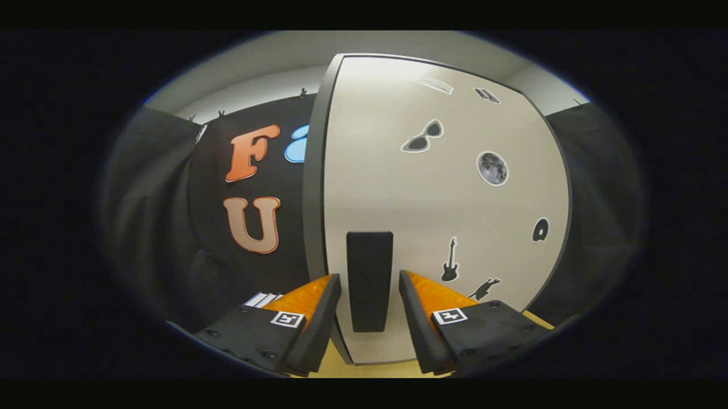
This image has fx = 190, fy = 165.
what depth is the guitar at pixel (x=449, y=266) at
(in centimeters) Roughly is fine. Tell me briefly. Roughly 18 centimetres.
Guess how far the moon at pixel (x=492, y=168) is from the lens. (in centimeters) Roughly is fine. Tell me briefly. Looks like 17 centimetres.
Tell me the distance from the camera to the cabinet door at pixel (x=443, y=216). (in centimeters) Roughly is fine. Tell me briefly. The cabinet door at pixel (x=443, y=216) sits about 17 centimetres away.
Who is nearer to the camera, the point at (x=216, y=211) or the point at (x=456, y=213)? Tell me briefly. The point at (x=456, y=213), I think.
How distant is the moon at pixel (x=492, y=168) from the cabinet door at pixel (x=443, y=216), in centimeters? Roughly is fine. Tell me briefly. It's about 9 centimetres.
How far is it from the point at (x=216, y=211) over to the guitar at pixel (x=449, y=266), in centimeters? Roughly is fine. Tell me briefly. 77 centimetres
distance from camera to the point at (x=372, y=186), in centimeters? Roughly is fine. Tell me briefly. Roughly 16 centimetres from the viewpoint.
